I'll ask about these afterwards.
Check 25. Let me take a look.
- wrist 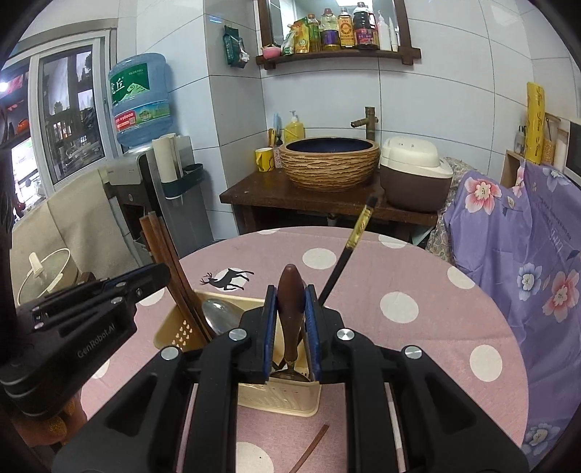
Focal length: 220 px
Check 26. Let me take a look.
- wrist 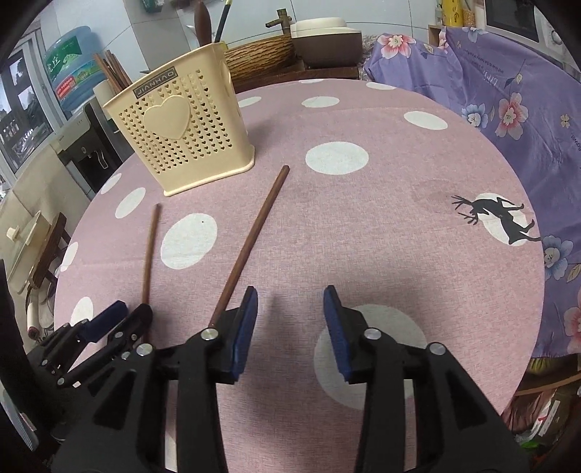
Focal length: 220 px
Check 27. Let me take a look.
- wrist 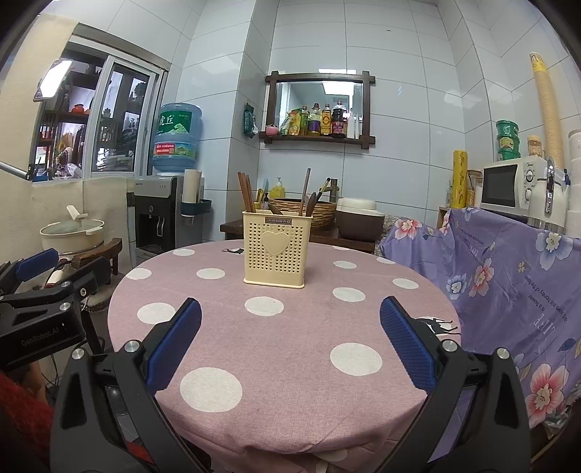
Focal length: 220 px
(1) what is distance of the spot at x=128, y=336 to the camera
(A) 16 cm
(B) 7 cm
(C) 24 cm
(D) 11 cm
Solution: (C) 24 cm
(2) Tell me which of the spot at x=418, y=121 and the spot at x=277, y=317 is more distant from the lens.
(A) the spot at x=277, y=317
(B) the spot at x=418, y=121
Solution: (B) the spot at x=418, y=121
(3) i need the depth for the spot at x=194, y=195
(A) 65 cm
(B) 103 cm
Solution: (B) 103 cm
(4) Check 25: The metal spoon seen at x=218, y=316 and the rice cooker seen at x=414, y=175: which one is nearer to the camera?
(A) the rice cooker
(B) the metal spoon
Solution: (B) the metal spoon
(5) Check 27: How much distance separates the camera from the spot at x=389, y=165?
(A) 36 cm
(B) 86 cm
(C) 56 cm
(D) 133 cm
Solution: (D) 133 cm
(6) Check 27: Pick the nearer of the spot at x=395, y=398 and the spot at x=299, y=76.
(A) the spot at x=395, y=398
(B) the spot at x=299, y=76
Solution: (A) the spot at x=395, y=398
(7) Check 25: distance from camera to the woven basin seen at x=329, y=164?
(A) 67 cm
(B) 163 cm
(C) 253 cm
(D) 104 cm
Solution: (A) 67 cm
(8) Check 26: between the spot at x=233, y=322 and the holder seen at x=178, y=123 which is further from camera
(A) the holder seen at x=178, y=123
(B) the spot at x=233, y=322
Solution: (A) the holder seen at x=178, y=123
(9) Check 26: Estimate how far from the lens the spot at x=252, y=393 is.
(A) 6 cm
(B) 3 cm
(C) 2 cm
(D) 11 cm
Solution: (D) 11 cm
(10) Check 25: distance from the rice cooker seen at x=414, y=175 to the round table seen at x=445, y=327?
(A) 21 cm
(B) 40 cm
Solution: (B) 40 cm
